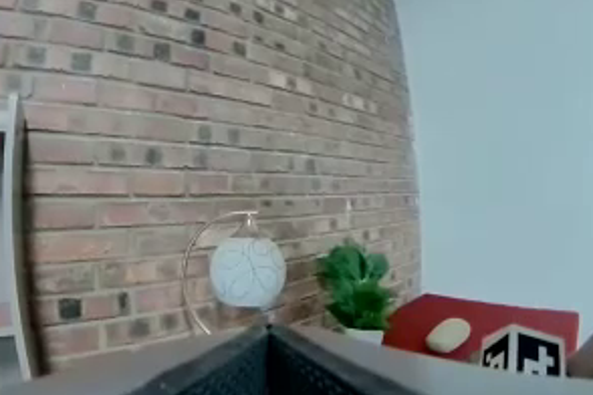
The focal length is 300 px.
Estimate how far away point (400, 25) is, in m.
1.37
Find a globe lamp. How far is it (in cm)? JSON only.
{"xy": [249, 267], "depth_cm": 46.9}
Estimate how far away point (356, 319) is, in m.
0.69
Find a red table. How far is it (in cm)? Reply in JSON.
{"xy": [475, 313], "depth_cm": 89.9}
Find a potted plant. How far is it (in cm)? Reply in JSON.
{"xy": [358, 285], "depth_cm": 72.4}
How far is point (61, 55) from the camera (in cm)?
50.8
